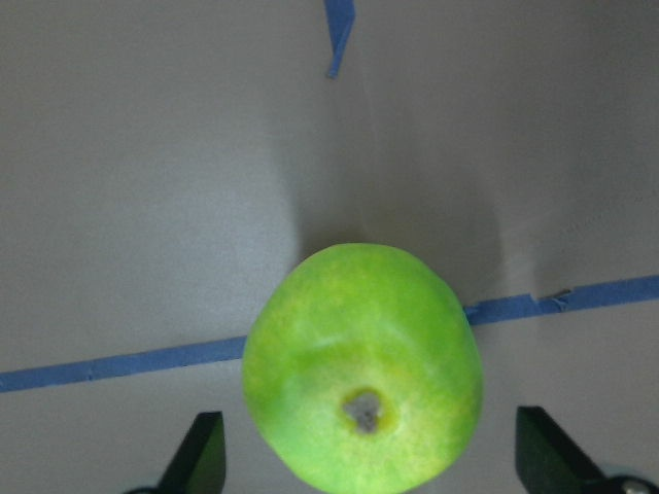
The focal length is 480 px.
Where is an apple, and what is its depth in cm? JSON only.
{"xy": [362, 375], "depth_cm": 13.0}
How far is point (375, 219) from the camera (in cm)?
18.3
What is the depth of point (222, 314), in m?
0.200
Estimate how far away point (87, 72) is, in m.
0.179
